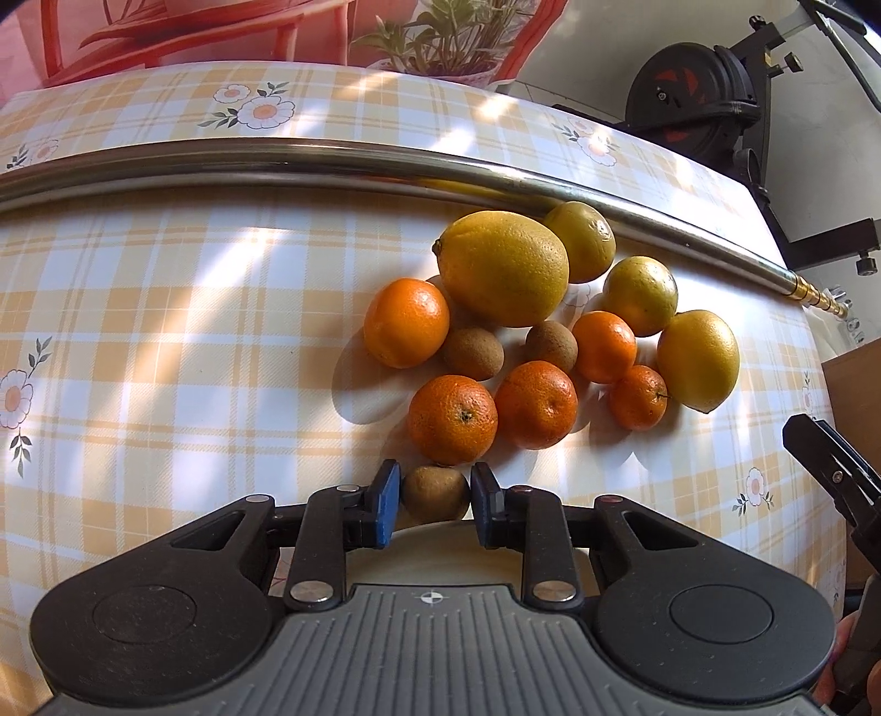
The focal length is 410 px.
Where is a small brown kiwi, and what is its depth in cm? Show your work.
Position in the image: (434, 491)
Opposite edges: (433, 466), (436, 522)
Span in the image = √((436 - 433)² + (522 - 466)²) = 56 px
Real span ≈ 2.0 cm
Depth = focal length · real span / span in the image = 410 · 2.0 / 56 = 14.6 cm
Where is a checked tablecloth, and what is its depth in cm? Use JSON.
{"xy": [164, 308], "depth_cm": 16.7}
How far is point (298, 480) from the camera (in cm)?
16.4
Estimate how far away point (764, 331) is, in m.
0.303
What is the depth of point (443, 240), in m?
0.182
